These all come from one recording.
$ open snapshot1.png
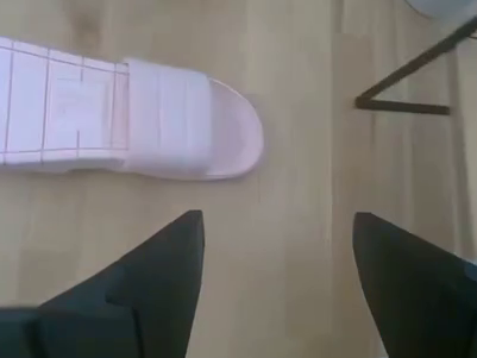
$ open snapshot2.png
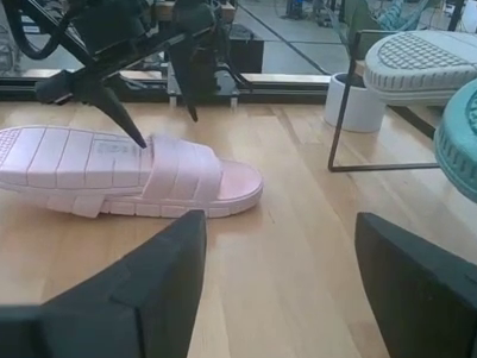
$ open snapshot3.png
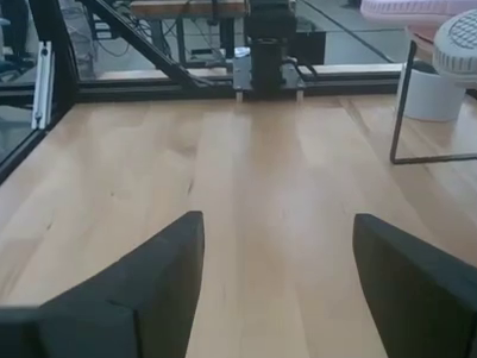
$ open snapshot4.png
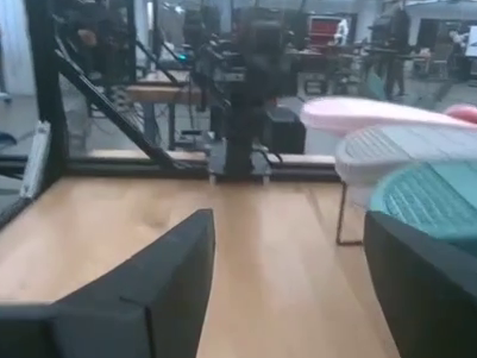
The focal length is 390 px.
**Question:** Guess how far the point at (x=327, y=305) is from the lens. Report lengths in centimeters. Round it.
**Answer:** 44 centimeters

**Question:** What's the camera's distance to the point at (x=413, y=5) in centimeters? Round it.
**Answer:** 375 centimeters

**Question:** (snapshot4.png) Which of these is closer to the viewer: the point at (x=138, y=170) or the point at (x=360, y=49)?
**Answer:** the point at (x=138, y=170)

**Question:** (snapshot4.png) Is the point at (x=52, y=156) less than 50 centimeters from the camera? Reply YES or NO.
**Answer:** NO

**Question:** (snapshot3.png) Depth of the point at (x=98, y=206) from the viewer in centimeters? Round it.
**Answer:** 43 centimeters

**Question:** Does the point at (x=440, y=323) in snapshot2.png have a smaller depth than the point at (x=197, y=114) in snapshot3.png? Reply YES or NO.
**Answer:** YES

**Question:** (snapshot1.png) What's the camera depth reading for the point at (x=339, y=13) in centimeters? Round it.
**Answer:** 42 centimeters

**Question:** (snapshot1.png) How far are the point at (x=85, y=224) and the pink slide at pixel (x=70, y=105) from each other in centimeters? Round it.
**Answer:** 11 centimeters

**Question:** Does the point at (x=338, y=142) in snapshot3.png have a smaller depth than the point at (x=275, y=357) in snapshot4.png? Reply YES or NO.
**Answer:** NO

